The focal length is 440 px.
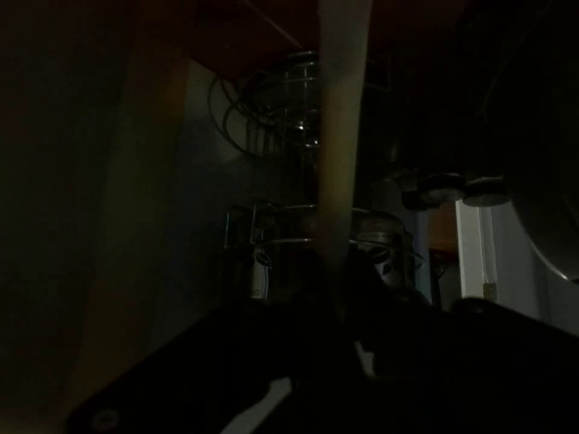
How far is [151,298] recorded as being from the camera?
0.244 metres

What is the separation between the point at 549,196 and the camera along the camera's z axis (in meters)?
0.330

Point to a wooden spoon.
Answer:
[341, 138]

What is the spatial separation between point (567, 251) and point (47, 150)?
0.318 metres

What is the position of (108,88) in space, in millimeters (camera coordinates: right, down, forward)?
(-97, -69, 232)

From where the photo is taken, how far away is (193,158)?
1.304 ft

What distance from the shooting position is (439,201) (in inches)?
18.01

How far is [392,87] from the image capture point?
40.5 cm

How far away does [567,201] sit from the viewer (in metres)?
0.313

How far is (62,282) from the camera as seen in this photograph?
19.8 centimetres

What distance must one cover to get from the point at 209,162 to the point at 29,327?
9.87 inches

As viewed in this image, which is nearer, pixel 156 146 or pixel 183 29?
pixel 156 146

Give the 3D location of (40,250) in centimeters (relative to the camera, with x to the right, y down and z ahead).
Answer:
(-11.3, 1.5, 19.1)

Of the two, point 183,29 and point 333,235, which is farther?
point 183,29

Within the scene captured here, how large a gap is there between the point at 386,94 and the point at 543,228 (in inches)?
6.57

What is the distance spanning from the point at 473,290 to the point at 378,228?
3.711 ft

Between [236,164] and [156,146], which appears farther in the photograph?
[236,164]

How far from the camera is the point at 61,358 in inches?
7.68
